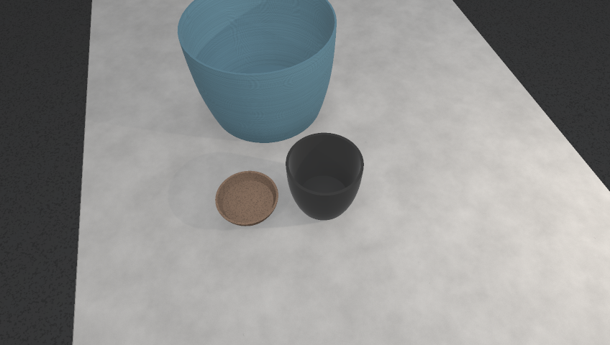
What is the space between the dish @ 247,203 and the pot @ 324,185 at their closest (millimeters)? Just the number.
22

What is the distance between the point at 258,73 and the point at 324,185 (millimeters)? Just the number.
204

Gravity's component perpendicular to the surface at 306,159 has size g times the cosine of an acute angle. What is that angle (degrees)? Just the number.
83

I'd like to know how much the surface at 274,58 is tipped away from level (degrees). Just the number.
75

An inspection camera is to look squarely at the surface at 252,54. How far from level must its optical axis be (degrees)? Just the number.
13

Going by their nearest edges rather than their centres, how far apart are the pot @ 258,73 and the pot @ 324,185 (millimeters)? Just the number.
62

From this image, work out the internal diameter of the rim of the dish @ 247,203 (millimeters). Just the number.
89

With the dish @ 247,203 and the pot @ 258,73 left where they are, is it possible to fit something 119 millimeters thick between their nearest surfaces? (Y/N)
N

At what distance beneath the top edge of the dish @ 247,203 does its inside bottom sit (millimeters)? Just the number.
15

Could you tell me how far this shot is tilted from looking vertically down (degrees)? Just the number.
35

